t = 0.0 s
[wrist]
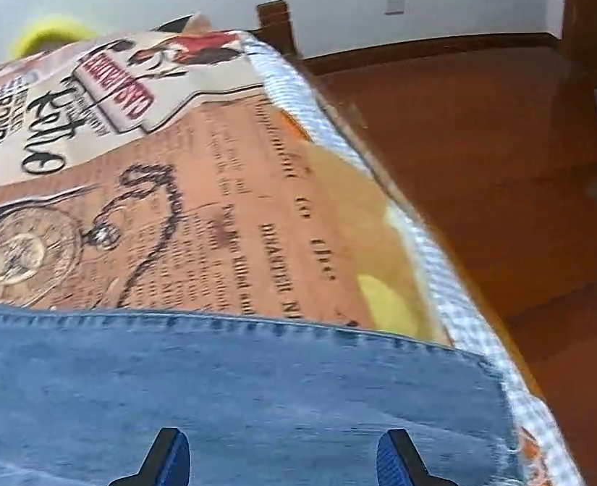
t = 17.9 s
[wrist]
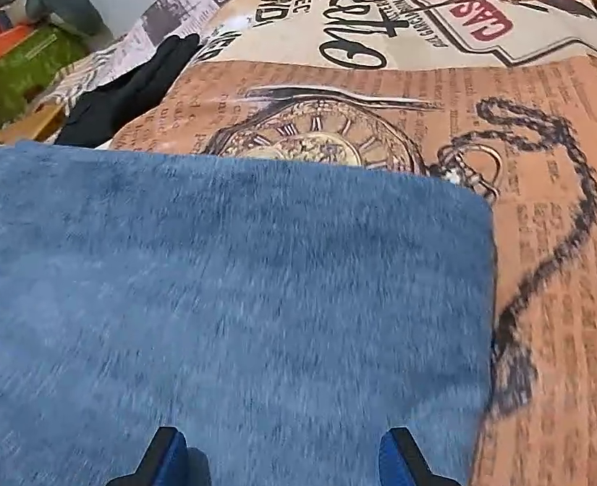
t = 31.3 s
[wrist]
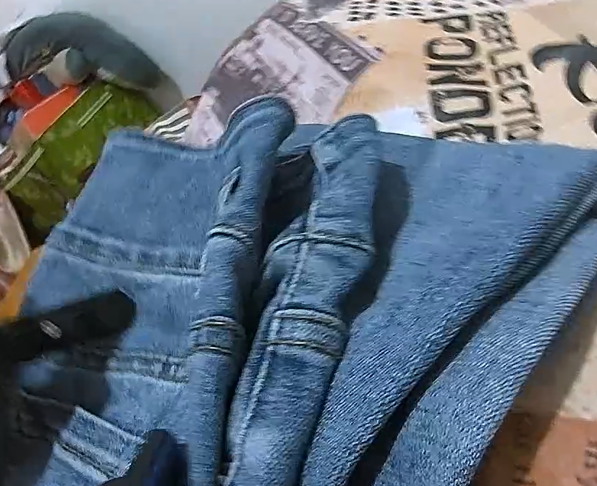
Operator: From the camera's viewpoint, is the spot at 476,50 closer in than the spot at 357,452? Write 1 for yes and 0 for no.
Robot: 0
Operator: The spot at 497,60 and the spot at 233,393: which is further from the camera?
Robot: The spot at 497,60 is more distant.
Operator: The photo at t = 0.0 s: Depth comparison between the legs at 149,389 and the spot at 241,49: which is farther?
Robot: The spot at 241,49, it's more distant.
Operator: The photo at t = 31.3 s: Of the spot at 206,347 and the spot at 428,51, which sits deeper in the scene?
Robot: I'd go with the spot at 428,51.
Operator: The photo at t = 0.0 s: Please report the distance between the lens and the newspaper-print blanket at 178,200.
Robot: Its depth is about 33.3 centimeters.
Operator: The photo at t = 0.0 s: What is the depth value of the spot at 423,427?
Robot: I'd estimate 20.1 centimeters.
